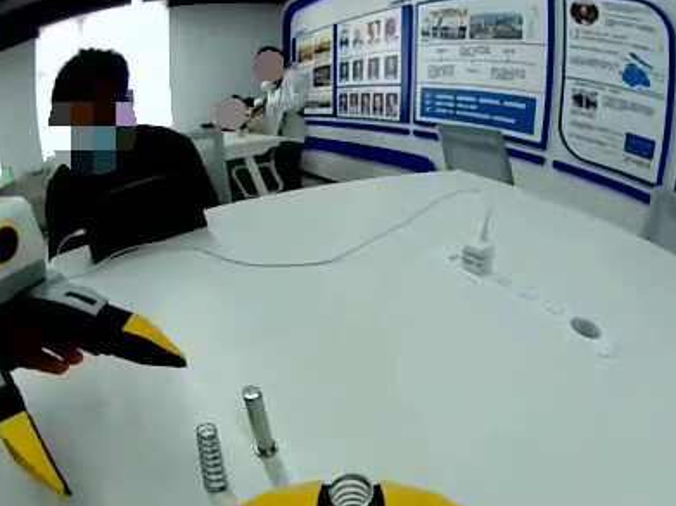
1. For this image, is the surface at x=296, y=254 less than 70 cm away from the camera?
yep
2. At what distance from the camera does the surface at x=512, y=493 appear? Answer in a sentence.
It's about 17.5 cm away.
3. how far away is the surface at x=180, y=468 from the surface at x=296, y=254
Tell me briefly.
About 35.2 cm apart.
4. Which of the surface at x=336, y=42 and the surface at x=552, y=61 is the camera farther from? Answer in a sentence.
The surface at x=336, y=42 is farther.
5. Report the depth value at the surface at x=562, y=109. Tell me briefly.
Close to 175.9 cm.
